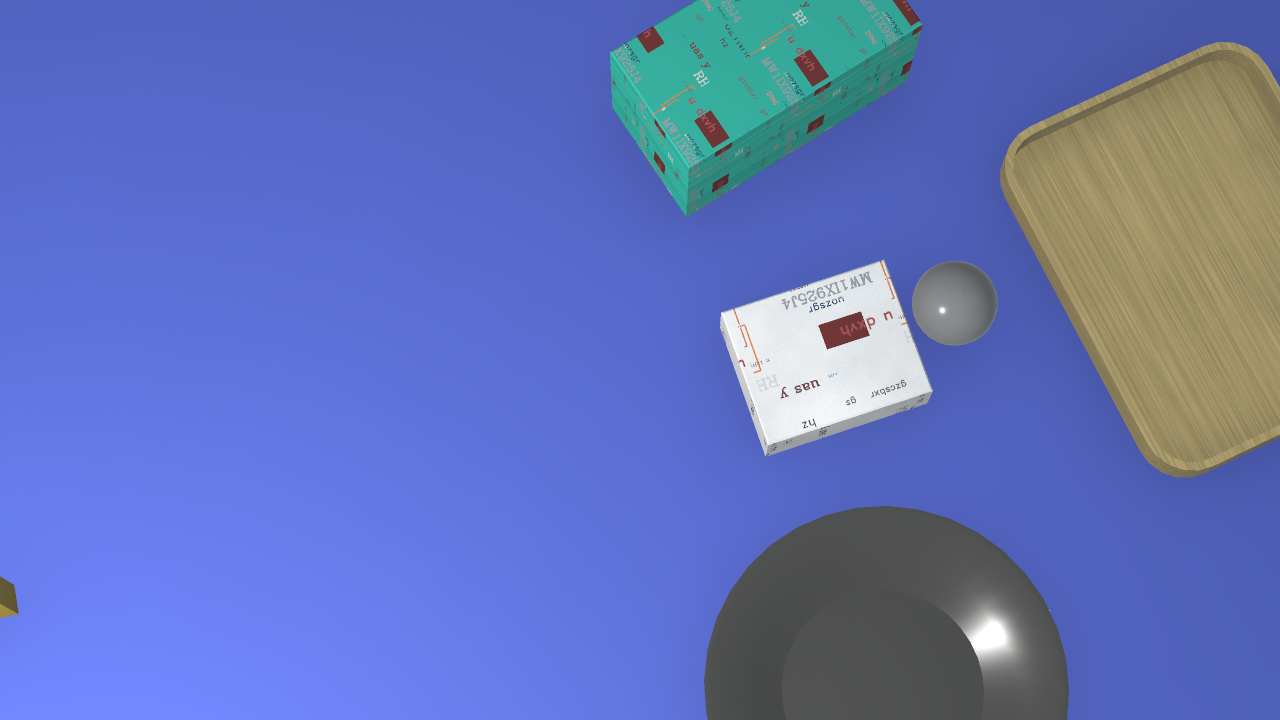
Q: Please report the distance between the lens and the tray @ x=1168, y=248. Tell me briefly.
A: About 121.2 centimetres.
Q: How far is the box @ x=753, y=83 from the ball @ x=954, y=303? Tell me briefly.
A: ~13.7 centimetres
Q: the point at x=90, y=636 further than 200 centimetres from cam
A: No.
